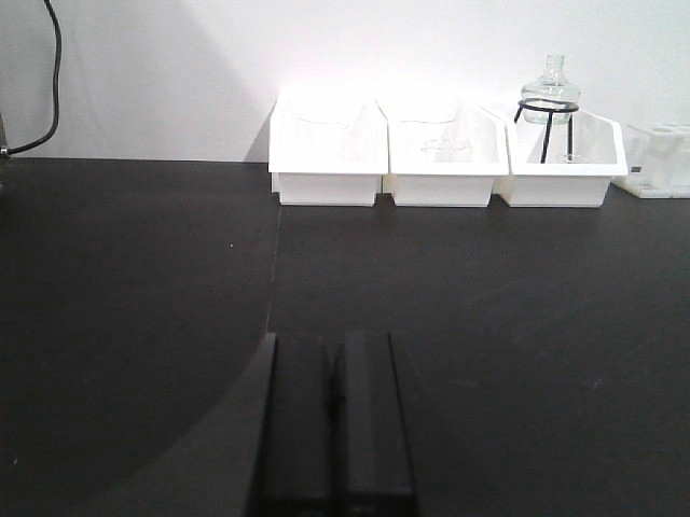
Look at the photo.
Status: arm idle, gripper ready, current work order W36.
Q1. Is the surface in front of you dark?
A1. Yes, the surface is black or very dark.

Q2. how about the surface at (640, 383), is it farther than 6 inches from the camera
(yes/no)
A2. yes

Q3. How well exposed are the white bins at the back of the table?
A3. They are overexposed, so much of the detail inside them is washed out.

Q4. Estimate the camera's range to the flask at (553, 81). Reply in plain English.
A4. Looks like 28.6 inches.

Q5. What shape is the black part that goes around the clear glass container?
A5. It is a ring, with legs extending down from it.

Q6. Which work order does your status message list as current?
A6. W36

